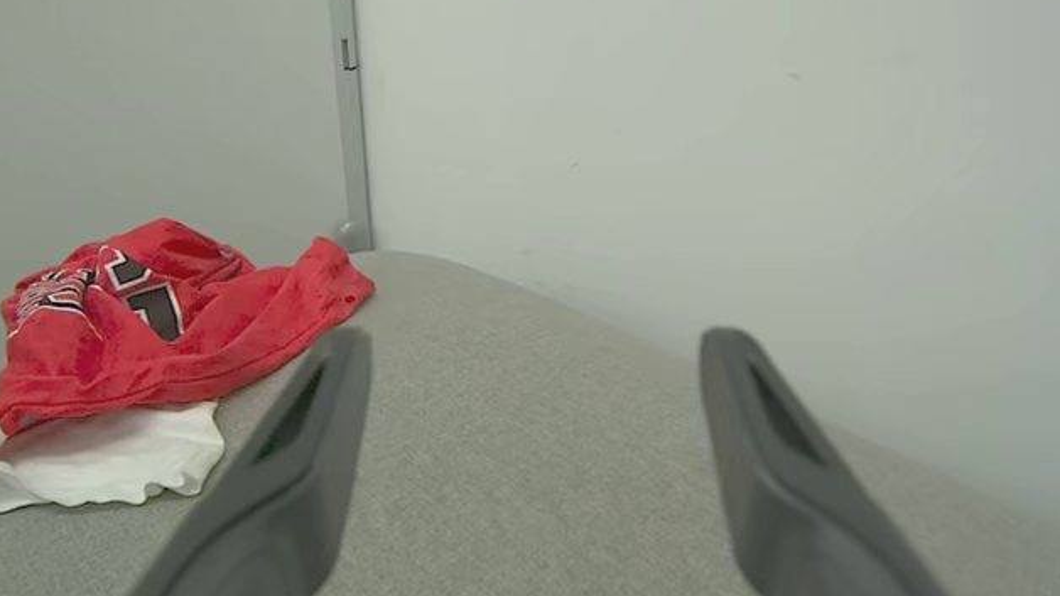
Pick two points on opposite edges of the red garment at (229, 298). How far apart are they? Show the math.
Physical size ≈ 22.5 cm
Edge pixels: (7, 350), (355, 270)
Size in the image = sqrt((355 - 7)^2 + (350 - 270)^2) = 357 px
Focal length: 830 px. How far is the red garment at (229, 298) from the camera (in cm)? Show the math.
Depth = focal length * physical size / size in the image = 830 * 22.5 / 357 = 52.3 cm
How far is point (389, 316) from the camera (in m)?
0.578
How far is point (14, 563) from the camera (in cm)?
35.6
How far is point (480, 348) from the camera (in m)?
0.533
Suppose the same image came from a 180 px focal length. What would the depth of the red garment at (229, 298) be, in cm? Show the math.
Depth = focal length * physical size / size in the image = 180 * 22.5 / 357 = 11.3 cm
